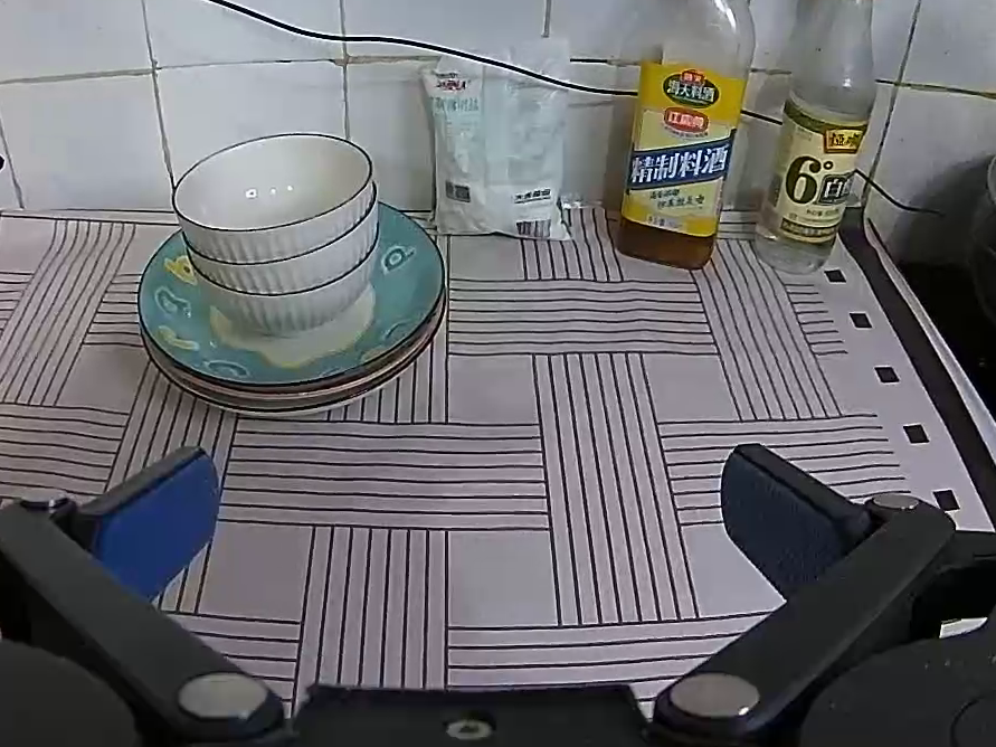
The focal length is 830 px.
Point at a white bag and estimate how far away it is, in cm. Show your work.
Pixel: (500, 126)
Edge pixels: (494, 67), (498, 232)
Size in the image = sqrt((498 - 494)^2 + (232 - 67)^2) = 165 px
True size: about 12.6 cm
Depth = focal length * true size / size in the image = 830 * 12.6 / 165 = 63.4 cm
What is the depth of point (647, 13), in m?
0.563
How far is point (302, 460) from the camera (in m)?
0.472
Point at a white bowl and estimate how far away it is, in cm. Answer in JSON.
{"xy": [276, 197], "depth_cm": 53.1}
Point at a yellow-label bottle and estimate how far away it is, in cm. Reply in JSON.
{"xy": [692, 91], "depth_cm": 53.1}
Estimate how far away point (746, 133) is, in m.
0.625
